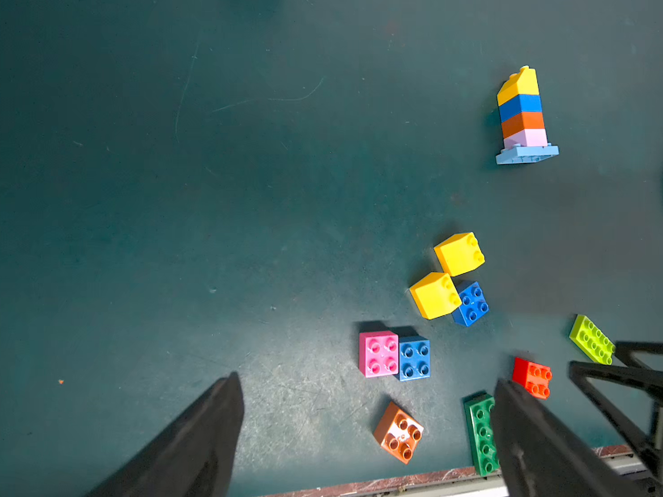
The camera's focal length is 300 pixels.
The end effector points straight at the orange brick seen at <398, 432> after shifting 1.0in right and 7.0in down.
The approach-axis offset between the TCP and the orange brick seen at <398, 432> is 3.9in.
